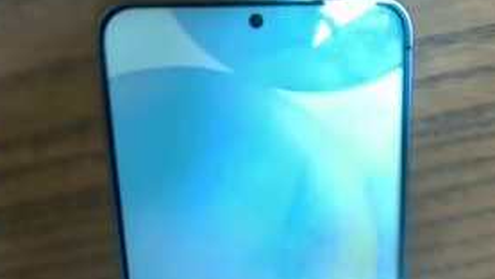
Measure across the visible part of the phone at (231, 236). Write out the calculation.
Actual size ≈ 7.3 cm
Edges: (120, 236), (402, 236)
Apparent size = 402 - 120 = 282 px
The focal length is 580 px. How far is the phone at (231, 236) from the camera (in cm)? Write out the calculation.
Distance from the camera = focal length × actual size / apparent size = 580 × 7.3 / 282 = 15.0 cm
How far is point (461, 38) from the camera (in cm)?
15.3
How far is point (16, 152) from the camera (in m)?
0.147
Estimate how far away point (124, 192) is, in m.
0.142
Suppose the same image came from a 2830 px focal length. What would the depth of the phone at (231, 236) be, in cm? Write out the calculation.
Distance from the camera = focal length × actual size / apparent size = 2830 × 7.3 / 282 = 73.3 cm
